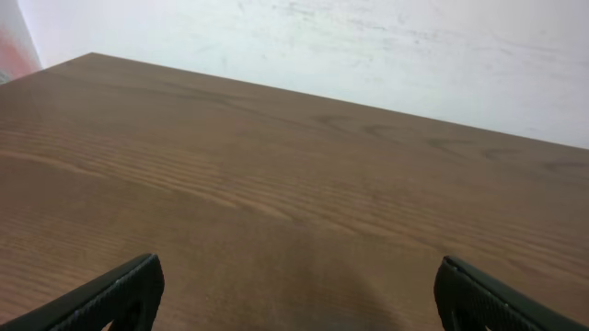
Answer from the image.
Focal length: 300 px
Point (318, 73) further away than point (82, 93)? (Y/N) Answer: Y
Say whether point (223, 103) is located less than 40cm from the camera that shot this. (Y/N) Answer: N
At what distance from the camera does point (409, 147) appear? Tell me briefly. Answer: Depth: 49.5cm.
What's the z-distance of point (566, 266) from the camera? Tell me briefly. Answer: About 32.7cm from the camera.
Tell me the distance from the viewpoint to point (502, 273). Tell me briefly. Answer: It's about 30.7cm away.
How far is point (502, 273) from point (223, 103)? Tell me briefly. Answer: It's about 47.1cm.
